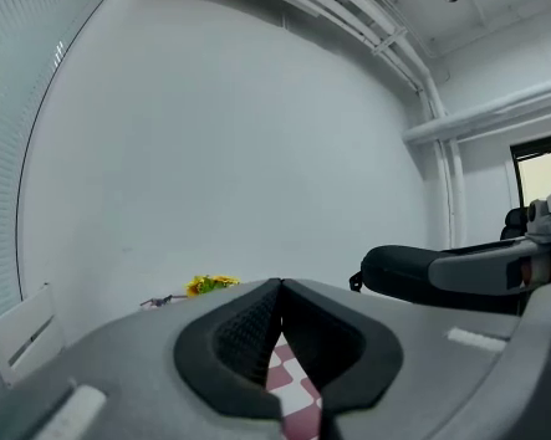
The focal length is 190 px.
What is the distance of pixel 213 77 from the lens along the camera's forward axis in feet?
2.681

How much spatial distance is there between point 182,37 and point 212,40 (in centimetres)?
18.2

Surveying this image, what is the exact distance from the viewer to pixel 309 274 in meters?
1.109

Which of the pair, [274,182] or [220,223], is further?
[274,182]

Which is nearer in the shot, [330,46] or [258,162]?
[258,162]

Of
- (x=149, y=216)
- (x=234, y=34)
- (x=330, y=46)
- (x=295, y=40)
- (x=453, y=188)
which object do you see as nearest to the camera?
(x=149, y=216)

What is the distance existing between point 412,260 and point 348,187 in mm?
1221

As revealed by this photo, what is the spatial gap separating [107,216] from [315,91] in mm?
1459

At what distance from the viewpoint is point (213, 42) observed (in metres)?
0.796

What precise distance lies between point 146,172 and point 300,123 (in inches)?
36.06

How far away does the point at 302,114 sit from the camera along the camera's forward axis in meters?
1.093

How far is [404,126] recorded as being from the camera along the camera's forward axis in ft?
6.018

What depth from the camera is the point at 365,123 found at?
141.2cm

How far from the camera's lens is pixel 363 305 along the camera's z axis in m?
0.077

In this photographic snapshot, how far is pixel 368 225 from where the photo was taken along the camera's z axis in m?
1.381

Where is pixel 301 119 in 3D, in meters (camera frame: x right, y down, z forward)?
(0.167, -0.641, 1.087)

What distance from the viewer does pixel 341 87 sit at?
129.0cm

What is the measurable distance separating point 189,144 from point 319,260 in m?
0.965

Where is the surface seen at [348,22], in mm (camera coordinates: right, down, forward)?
(606, -1601, 971)

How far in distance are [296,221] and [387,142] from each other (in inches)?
53.48

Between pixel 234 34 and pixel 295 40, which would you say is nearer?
pixel 234 34

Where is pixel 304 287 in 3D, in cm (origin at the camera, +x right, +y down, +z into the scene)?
(1.5, 3.7, 10.1)

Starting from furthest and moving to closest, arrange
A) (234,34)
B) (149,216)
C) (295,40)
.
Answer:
(295,40) > (234,34) > (149,216)
